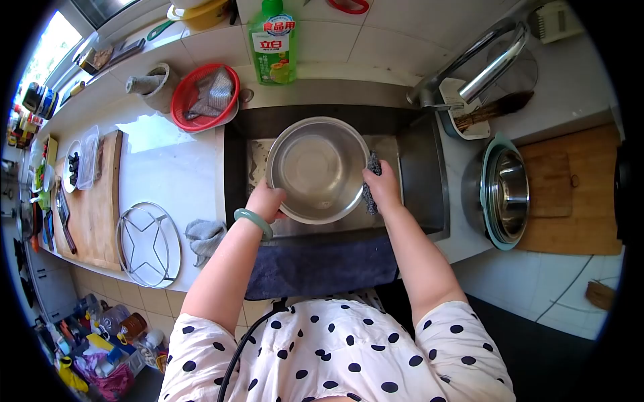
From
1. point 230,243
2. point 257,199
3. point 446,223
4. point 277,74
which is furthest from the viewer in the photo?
point 446,223

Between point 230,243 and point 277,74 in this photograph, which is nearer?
point 230,243

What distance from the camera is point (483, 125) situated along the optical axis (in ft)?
1.512

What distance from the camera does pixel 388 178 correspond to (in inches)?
14.91

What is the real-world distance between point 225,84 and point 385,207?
1.359 ft

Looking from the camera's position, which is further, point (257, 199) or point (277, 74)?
point (277, 74)

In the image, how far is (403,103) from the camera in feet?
1.639

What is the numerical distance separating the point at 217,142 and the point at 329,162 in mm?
260

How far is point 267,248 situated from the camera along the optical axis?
1.451 feet

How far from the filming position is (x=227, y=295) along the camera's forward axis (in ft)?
0.803

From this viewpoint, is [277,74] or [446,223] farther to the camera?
[446,223]

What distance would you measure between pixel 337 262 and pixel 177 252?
369 mm

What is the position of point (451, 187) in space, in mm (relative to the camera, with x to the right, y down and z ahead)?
(376, -16, 484)

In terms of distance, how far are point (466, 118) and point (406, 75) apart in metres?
0.213

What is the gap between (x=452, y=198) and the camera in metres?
0.481

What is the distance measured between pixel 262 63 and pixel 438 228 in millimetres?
585

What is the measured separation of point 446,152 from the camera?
494 mm

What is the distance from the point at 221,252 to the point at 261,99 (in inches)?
20.20

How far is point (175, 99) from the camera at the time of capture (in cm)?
36.0

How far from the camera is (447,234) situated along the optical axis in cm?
47.6

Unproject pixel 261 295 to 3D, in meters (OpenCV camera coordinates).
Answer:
(-0.121, 0.228, 0.408)

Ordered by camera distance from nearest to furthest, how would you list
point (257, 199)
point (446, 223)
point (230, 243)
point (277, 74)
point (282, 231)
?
point (230, 243) → point (257, 199) → point (277, 74) → point (446, 223) → point (282, 231)

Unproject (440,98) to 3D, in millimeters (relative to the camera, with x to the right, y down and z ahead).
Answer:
(351, -266, 460)
